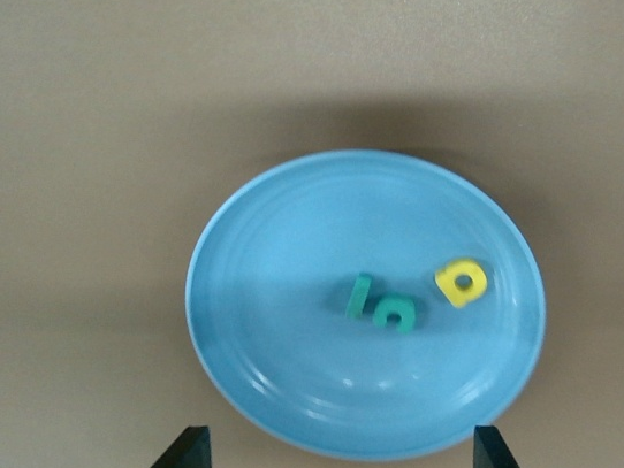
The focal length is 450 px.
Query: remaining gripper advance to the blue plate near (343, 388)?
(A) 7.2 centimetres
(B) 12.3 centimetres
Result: B
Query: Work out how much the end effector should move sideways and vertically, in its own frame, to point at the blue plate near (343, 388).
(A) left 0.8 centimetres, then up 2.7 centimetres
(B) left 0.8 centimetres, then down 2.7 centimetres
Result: B
